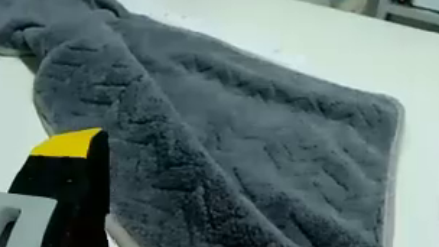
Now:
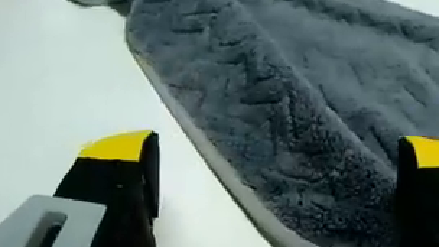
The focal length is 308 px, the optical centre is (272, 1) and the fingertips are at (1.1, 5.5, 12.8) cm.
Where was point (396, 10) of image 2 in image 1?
[312, 84]
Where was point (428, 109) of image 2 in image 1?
[349, 191]
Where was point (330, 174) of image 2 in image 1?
out of view
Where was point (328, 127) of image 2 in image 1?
[247, 221]
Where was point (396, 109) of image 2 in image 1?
[315, 193]
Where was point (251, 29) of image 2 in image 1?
[162, 109]
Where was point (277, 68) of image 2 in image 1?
[190, 155]
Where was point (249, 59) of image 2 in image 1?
[159, 141]
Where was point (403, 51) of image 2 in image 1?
[320, 129]
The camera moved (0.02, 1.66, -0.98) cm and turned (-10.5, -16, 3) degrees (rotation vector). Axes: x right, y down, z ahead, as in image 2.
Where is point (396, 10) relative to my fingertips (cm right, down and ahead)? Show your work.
Match in image 1: (312, 84)
Lens distortion: too large to triangulate
Estimated depth: about 30.1 cm
Right of the camera: about 12.9 cm
Down from the camera: about 1.0 cm
Offset = (right, down, depth) - fingertips = (12.9, 1.0, 30.1) - (1.1, 5.5, 12.8) = (11.8, -4.5, 17.3) cm
Between the fingers? no
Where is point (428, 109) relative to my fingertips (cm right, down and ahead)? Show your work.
Match in image 1: (349, 191)
Lens distortion: too large to triangulate
Estimated depth: about 16.5 cm
Right of the camera: about 9.7 cm
Down from the camera: about 6.7 cm
Offset = (right, down, depth) - fingertips = (9.7, 6.7, 16.5) - (1.1, 5.5, 12.8) = (8.6, 1.2, 3.7) cm
Between the fingers? no
